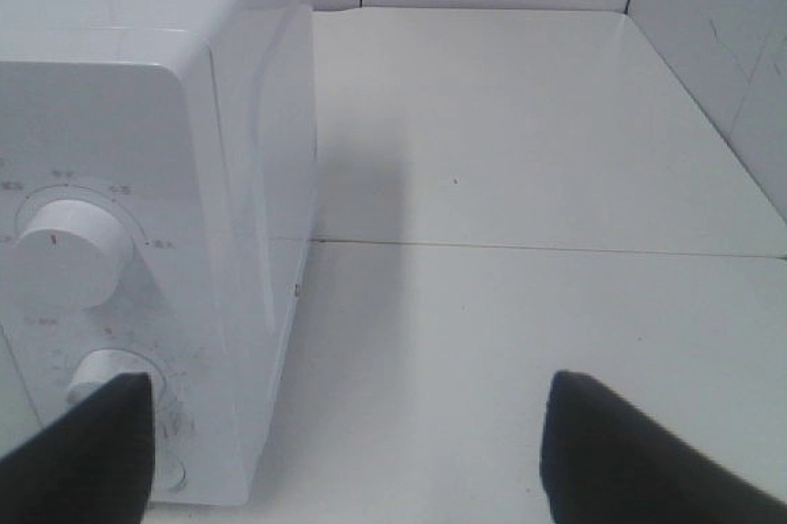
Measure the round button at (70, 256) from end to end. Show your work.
Real size ≈ 4.3 cm
Opposite edges: (45, 306), (96, 205)
Size in pixels = √((96 - 45)² + (306 - 205)²) = 113 px
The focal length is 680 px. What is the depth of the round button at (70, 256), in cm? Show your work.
Depth = focal length × real size / size in pixels = 680 × 4.3 / 113 = 25.9 cm
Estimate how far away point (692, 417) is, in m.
0.42
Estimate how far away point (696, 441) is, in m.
0.40
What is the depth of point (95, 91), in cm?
22.1
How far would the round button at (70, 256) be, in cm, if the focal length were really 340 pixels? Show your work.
Depth = focal length × real size / size in pixels = 340 × 4.3 / 113 = 12.9 cm
